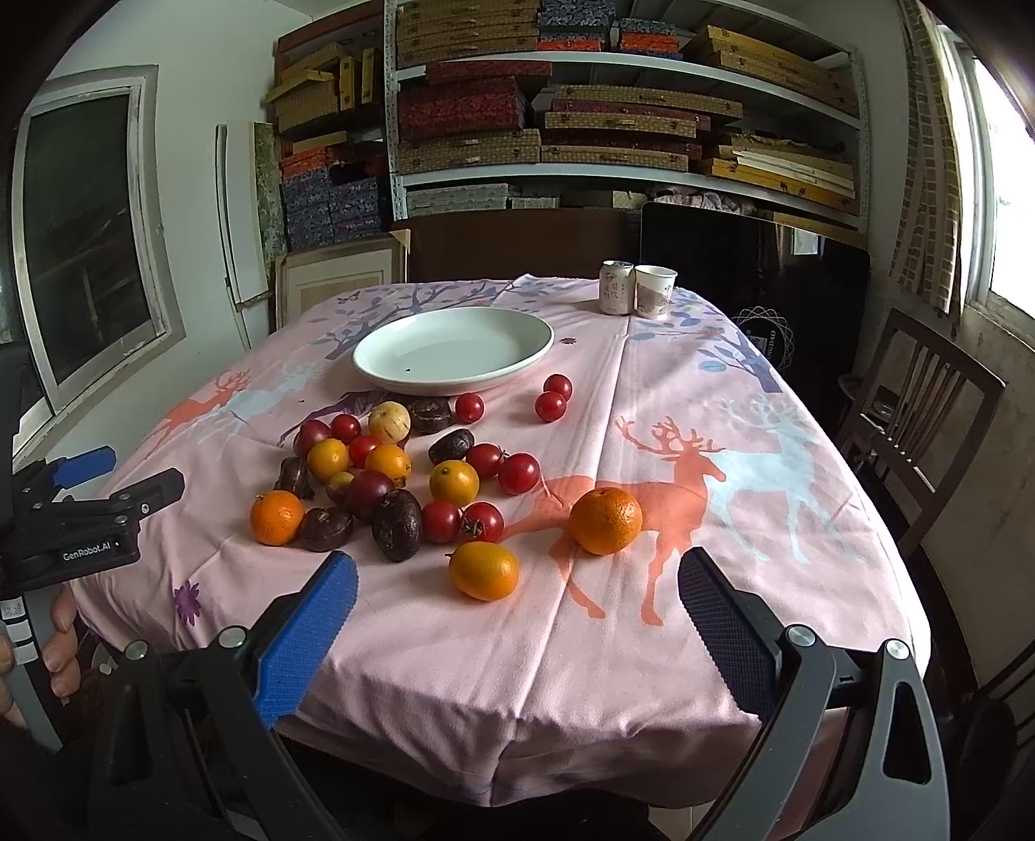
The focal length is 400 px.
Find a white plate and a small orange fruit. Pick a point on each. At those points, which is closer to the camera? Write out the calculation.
White plate: at (461, 349), depth ~ 53.2 cm
Small orange fruit: at (605, 521), depth ~ 23.8 cm
Compare the depths: 23.8 < 53.2
Closer to the camera: small orange fruit
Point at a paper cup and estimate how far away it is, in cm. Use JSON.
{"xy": [655, 281], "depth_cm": 59.7}
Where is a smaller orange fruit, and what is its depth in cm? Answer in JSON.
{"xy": [328, 457], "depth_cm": 31.0}
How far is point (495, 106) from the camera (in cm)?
98.3
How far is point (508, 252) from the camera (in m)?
1.35
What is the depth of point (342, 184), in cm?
134.6
